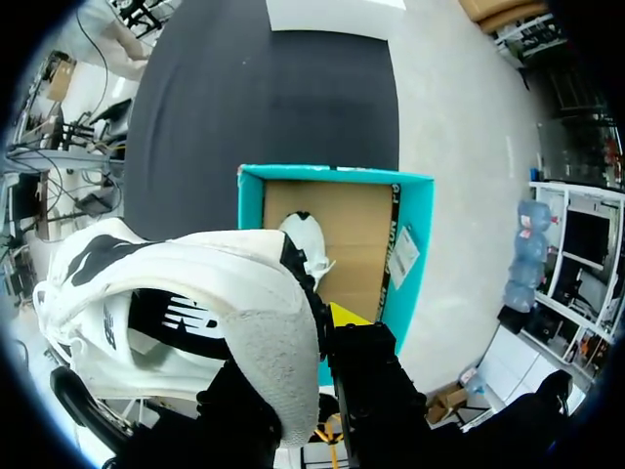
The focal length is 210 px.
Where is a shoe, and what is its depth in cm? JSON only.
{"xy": [300, 225], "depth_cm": 36.7}
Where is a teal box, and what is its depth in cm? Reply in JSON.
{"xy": [413, 190], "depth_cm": 33.1}
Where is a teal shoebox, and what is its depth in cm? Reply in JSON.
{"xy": [372, 214], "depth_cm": 42.7}
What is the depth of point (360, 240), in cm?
43.6
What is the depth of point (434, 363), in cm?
153.3
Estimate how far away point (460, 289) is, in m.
1.39
